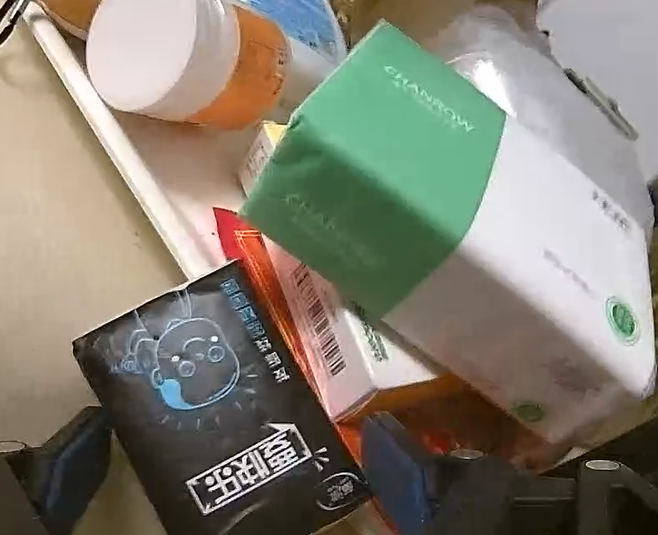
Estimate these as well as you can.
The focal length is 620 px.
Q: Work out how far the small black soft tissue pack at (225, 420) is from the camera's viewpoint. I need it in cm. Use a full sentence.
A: In camera coordinates, the small black soft tissue pack at (225, 420) has a depth of 13.5 centimeters.
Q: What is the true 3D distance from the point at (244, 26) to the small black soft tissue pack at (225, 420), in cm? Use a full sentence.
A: The point at (244, 26) and the small black soft tissue pack at (225, 420) sit about 13.7 centimeters from each other.
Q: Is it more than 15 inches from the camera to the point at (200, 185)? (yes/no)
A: no
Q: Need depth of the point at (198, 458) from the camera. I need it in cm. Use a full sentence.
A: From where the picture was taken, the point at (198, 458) is about 13.2 centimeters away.
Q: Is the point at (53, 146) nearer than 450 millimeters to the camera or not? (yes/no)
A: yes
